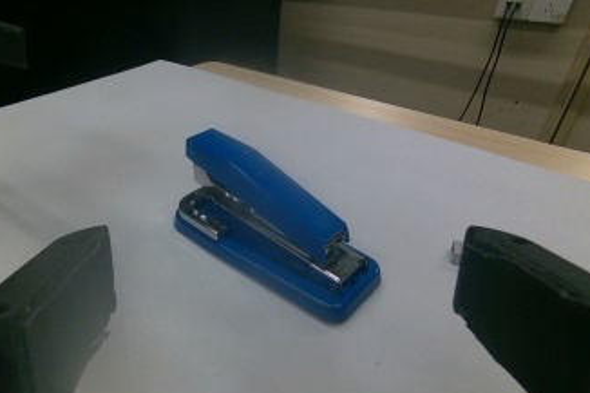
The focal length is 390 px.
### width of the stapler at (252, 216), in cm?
5.9

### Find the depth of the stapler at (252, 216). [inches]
9.1

